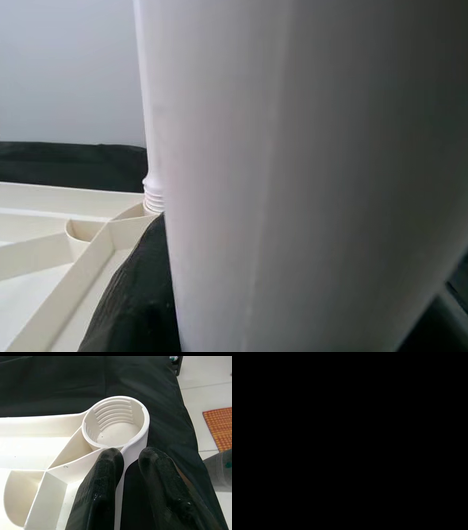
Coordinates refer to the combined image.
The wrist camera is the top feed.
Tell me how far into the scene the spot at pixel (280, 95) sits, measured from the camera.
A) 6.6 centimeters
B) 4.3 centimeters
B
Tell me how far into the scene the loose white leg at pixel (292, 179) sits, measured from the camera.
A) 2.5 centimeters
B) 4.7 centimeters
B
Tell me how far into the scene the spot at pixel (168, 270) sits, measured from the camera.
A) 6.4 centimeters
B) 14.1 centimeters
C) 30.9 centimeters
A
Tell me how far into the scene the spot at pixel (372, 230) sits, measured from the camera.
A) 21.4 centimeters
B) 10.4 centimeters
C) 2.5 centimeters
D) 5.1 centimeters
D
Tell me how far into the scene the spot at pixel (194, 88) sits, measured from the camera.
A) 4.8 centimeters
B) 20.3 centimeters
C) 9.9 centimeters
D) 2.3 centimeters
A
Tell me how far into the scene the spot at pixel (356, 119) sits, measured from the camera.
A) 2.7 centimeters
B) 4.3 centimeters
B
